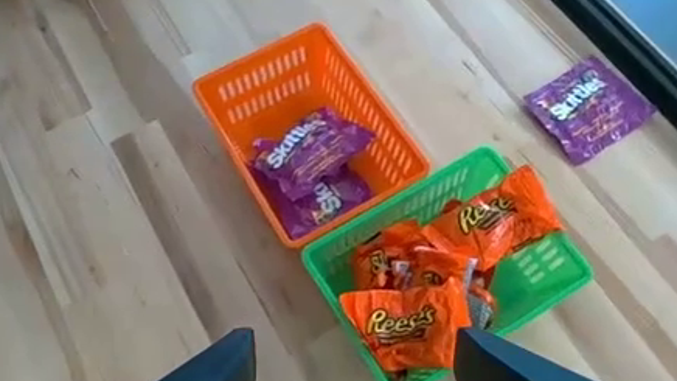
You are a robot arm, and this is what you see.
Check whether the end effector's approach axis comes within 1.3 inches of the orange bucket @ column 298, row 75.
no
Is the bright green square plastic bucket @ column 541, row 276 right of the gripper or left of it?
right
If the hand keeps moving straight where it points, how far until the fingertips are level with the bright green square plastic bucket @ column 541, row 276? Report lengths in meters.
0.234 meters
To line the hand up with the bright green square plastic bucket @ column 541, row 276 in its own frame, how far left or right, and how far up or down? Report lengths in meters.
right by 0.145 meters / down by 0.077 meters
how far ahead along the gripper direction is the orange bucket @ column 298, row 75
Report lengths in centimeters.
34.3 centimeters
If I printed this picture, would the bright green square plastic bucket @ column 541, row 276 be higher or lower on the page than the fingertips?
higher
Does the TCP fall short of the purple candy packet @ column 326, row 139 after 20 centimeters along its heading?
yes
